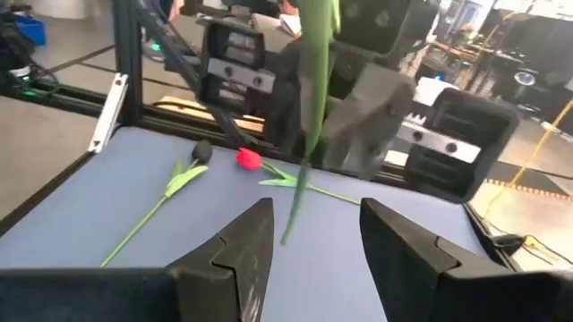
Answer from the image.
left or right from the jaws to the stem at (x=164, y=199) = left
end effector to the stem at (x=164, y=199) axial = 30.6 cm
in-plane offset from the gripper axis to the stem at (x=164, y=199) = 20.8 cm to the left, then 15.6 cm down
